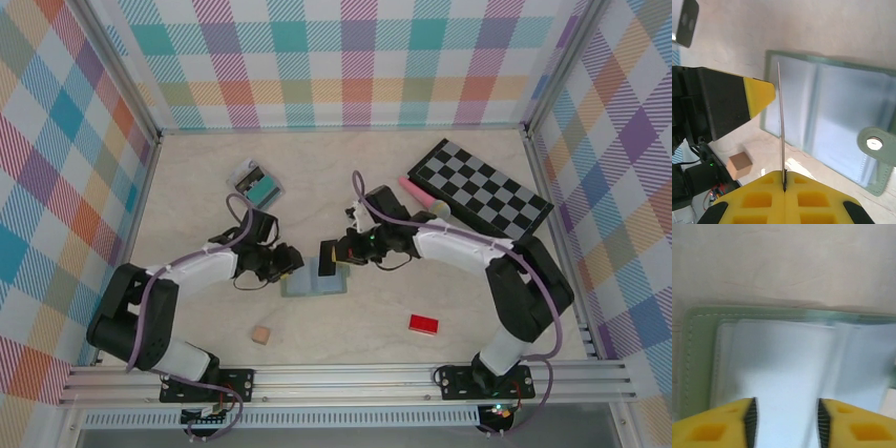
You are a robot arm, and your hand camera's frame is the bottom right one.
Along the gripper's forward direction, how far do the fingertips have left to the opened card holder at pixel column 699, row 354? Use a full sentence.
The opened card holder at pixel column 699, row 354 lies ahead of the gripper tips, along the gripper axis, by 0.011m.
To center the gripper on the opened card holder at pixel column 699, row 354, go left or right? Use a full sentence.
From the hand's current position, the opened card holder at pixel column 699, row 354 is to the left.
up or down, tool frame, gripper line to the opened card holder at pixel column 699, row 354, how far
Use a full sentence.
The up/down offset of the opened card holder at pixel column 699, row 354 from the tool axis, in the tool frame, is 0.021m up.
